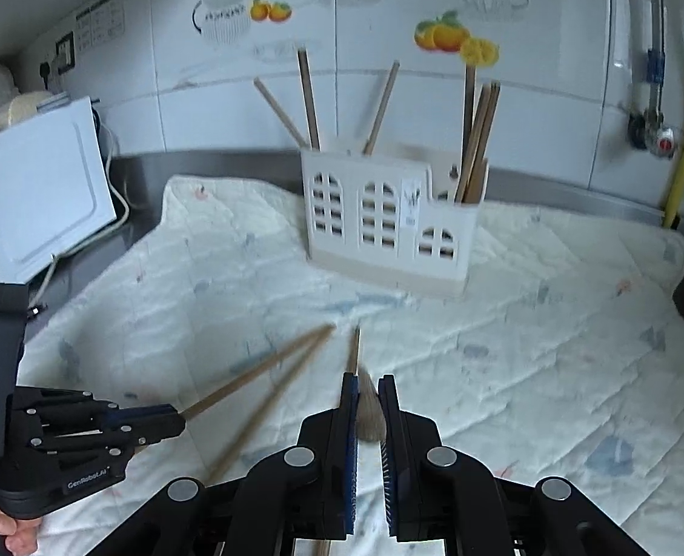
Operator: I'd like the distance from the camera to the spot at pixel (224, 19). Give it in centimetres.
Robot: 42.2 centimetres
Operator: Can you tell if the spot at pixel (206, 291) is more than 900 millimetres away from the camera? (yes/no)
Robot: no
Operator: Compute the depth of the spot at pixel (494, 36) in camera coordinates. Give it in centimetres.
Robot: 33.2 centimetres
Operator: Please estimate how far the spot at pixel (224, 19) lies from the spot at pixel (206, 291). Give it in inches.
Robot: 15.2 inches
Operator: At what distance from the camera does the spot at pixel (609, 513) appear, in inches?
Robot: 6.6 inches
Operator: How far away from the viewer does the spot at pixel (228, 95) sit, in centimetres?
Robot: 49.0 centimetres
